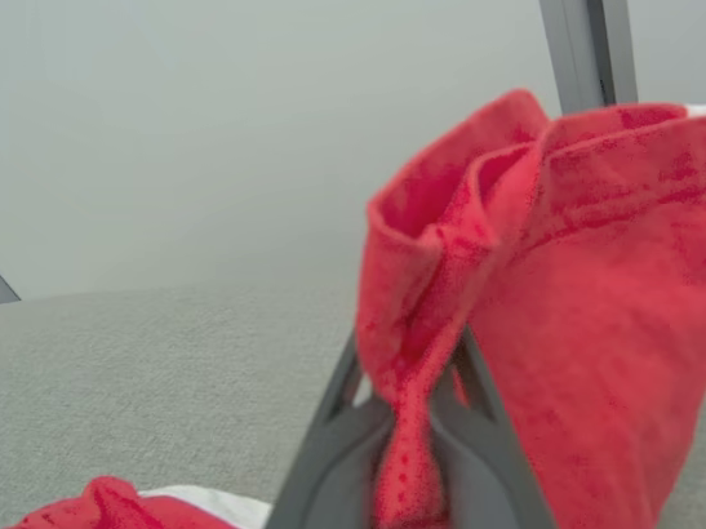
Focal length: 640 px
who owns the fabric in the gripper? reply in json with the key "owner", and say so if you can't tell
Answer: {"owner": "can't tell from the photo"}
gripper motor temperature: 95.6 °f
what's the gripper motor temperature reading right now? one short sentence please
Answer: the gripper motor is reading 95.6 °f.
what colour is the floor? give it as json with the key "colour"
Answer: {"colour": "grey"}
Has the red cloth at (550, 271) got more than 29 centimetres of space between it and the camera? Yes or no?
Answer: No.
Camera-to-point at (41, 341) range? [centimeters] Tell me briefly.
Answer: I'd say 47.5 centimetres.
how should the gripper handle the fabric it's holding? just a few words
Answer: grip firmly, lift slowly, avoid snagging
